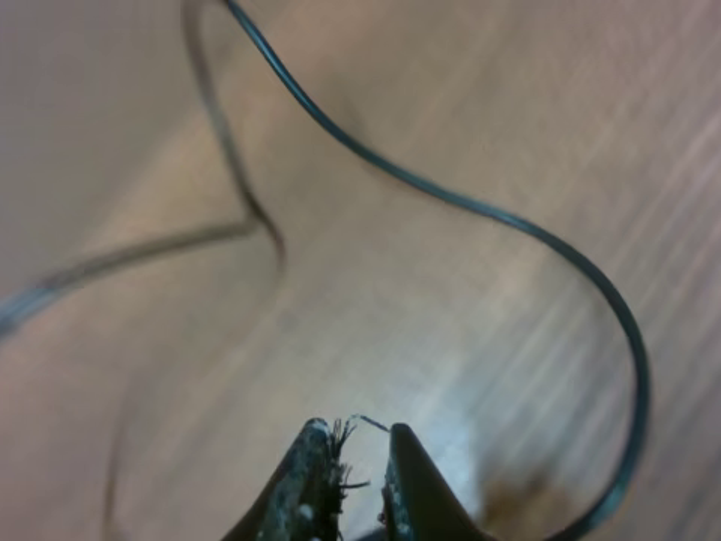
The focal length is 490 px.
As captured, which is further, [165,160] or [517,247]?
[165,160]

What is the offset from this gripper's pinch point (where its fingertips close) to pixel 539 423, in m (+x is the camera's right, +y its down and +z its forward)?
(0.069, 0.025, 0.095)

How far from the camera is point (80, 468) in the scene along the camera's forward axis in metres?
0.264

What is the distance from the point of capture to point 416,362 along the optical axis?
217mm

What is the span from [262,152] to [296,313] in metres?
0.111

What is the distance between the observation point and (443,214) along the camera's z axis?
239 mm

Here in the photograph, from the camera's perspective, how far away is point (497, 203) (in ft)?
0.757

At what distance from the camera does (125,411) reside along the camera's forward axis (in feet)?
0.877

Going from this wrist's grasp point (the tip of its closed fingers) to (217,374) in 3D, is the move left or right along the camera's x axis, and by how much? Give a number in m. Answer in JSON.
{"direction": "left", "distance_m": 0.075}

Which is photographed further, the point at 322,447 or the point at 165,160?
the point at 165,160

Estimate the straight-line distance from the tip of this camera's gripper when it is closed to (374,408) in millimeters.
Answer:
124

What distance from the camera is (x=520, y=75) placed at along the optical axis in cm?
25.2

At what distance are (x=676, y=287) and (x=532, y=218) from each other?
64 mm

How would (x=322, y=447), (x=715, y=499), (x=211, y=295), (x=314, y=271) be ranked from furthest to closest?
(x=211, y=295) → (x=314, y=271) → (x=715, y=499) → (x=322, y=447)

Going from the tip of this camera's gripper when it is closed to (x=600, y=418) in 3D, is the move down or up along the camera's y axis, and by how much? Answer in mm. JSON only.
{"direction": "down", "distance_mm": 22}

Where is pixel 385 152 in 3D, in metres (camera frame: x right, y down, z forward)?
(0.014, -0.065, 0.267)

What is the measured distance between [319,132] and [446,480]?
0.200 metres

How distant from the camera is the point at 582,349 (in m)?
0.194

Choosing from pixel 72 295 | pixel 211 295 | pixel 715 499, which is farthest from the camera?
pixel 72 295

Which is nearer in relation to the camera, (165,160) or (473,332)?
(473,332)

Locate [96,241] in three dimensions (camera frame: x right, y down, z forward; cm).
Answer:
(-17.7, -2.0, 32.9)

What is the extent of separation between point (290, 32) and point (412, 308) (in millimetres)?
223

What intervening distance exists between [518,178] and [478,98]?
0.055m

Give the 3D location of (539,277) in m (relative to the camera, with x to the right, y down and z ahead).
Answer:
(0.078, 0.003, 0.210)

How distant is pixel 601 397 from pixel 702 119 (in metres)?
0.131

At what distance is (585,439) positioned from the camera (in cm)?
18.2

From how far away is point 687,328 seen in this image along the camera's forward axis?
0.599ft
